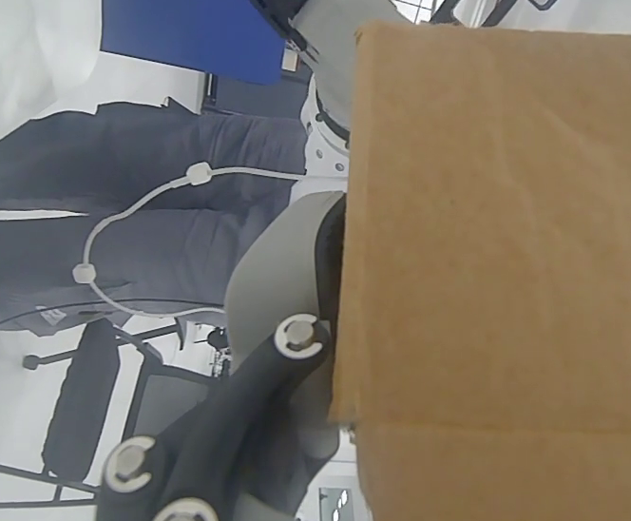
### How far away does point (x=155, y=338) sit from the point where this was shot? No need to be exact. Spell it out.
two hundred centimetres

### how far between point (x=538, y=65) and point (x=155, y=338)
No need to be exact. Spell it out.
two hundred seven centimetres

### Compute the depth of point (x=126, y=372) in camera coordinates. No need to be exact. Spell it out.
one hundred ninety-nine centimetres

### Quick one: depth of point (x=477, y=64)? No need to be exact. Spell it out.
nine centimetres

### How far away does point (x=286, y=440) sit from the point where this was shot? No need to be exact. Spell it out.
eight centimetres

